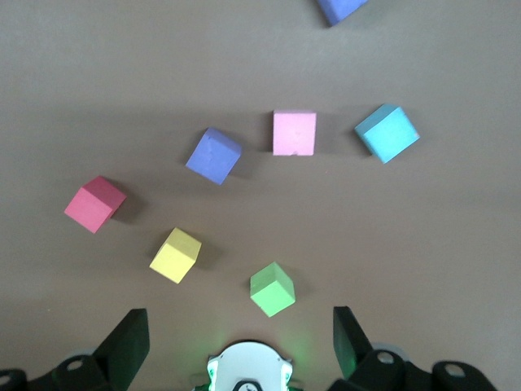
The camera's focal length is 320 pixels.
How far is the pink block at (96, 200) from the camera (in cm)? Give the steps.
True span ~ 8.1 cm
Endpoints: (79, 222), (110, 183)
Apparent span = sqrt((110 - 79)**2 + (222 - 183)**2) = 50 px
Depth = focal length * true span / apparent span = 320 * 8.1 / 50 = 51.8 cm
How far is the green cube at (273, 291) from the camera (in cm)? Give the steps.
True span ~ 8.0 cm
Endpoints: (260, 271), (284, 308)
Apparent span = sqrt((284 - 260)**2 + (308 - 271)**2) = 44 px
Depth = focal length * true span / apparent span = 320 * 8.0 / 44 = 58.2 cm
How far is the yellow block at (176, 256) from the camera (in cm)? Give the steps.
True span ~ 8.1 cm
Endpoints: (164, 276), (189, 236)
Apparent span = sqrt((189 - 164)**2 + (276 - 236)**2) = 47 px
Depth = focal length * true span / apparent span = 320 * 8.1 / 47 = 55.1 cm
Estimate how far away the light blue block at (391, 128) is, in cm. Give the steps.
True span ~ 6.6 cm
Endpoints: (368, 146), (407, 117)
Apparent span = sqrt((407 - 368)**2 + (146 - 117)**2) = 49 px
Depth = focal length * true span / apparent span = 320 * 6.6 / 49 = 43.1 cm
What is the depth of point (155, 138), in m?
0.523
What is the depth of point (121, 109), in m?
0.507
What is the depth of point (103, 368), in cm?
11.1
